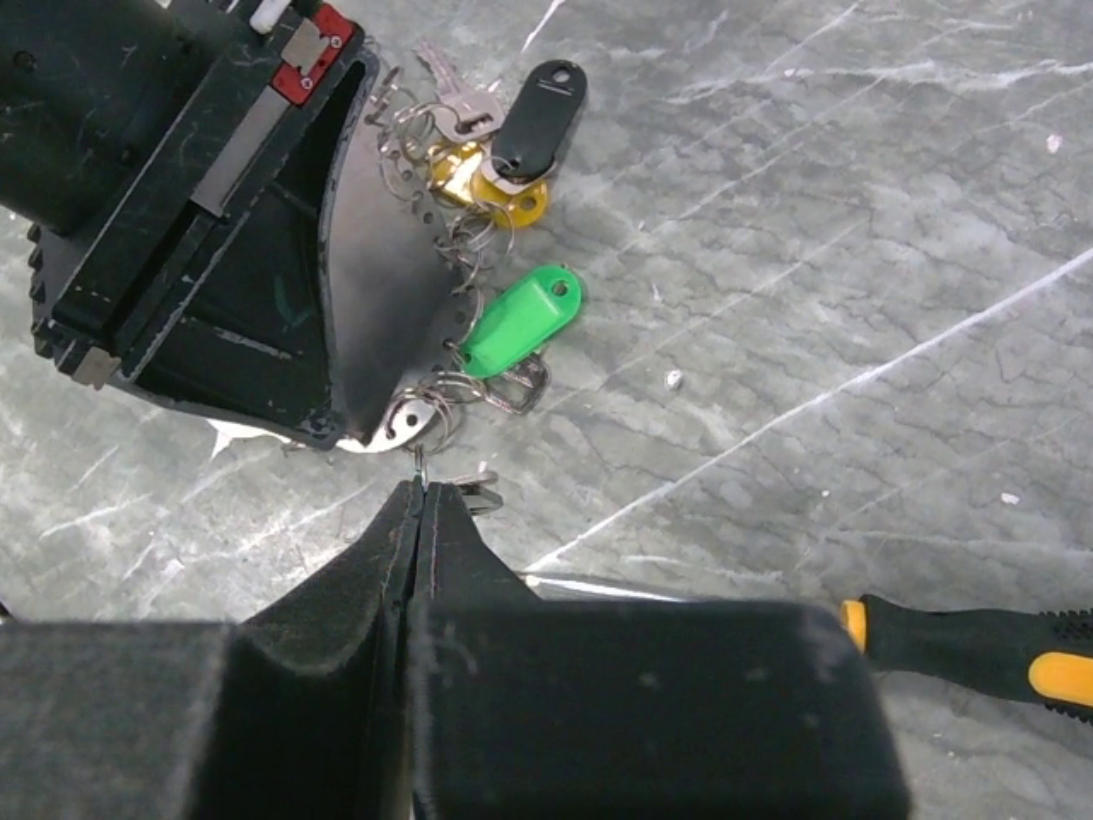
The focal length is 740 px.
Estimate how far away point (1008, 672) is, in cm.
18.5
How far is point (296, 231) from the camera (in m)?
0.187
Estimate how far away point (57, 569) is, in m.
0.287
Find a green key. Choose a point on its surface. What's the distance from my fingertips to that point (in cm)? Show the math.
Where the fingertips would meet: at (430, 500), depth ≈ 14.9 cm
Green key: at (538, 306), depth ≈ 24.4 cm
Ahead = object depth − fingertip depth = 24.4 − 14.9 = 9.5 cm
Right of the fingertips ≈ 3.2 cm
Down from the fingertips ≈ -5.1 cm
Total distance = √(ahead² + right² + down²) = √(9.5² + 3.2² + (-5.1)²) = 11.2 cm
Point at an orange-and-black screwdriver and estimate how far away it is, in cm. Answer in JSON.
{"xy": [1076, 661], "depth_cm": 17.8}
